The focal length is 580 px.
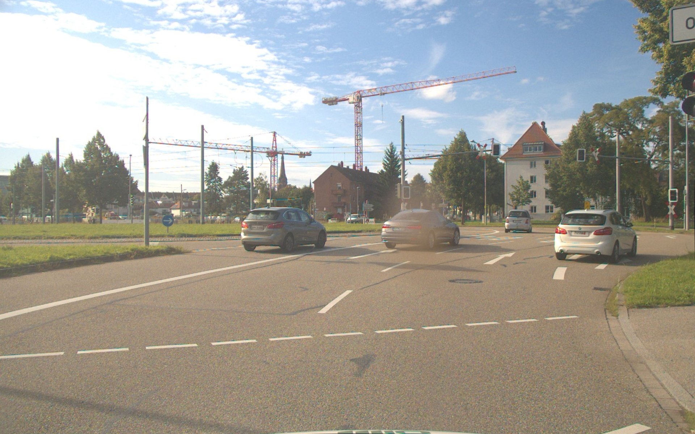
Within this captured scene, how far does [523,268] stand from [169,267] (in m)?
9.33

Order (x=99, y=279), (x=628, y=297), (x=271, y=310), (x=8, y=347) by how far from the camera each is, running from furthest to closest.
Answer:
(x=99, y=279)
(x=628, y=297)
(x=271, y=310)
(x=8, y=347)

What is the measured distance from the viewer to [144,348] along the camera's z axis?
640 cm

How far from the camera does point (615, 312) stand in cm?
913

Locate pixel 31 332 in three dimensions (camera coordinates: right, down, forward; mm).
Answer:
(-3857, 1368, 7013)

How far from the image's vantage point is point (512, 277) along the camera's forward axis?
536 inches

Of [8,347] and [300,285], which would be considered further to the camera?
[300,285]

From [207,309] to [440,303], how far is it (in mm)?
3766

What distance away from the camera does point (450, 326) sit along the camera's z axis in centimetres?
788

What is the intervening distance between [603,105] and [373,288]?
63336mm

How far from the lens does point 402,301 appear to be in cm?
1002

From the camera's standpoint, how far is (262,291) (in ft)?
36.0

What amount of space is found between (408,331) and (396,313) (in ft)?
3.79

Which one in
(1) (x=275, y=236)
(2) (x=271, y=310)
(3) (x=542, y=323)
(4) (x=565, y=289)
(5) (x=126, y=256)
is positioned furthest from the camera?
(1) (x=275, y=236)

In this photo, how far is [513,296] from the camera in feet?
35.2

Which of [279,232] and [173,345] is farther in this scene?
[279,232]

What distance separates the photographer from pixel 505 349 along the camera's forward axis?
262 inches

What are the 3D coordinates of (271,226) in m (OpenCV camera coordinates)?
(-2.81, 0.42, 20.09)

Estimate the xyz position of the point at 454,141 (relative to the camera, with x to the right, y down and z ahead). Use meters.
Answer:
(13.69, -9.31, 78.74)

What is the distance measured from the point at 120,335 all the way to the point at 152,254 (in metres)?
12.2

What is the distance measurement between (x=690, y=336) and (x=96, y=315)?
7.91 metres

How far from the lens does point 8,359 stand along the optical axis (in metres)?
5.84
